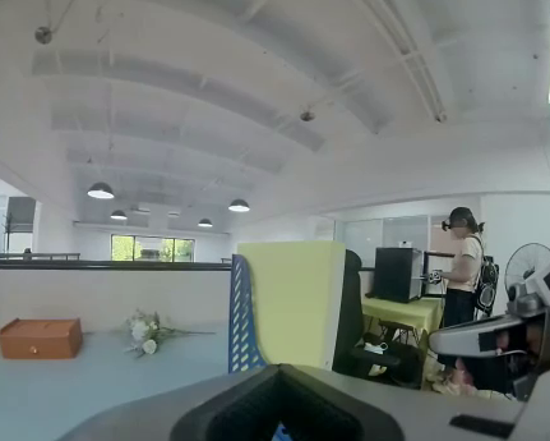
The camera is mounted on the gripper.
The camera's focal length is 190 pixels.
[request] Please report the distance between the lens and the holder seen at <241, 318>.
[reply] around 1.1 feet
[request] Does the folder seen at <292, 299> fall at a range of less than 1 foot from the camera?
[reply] yes
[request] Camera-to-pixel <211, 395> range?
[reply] around 0.2 feet
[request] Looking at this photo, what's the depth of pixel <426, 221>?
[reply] around 11.8 feet
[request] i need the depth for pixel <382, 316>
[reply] around 3.9 feet
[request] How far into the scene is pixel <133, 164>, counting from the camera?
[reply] around 13.4 feet
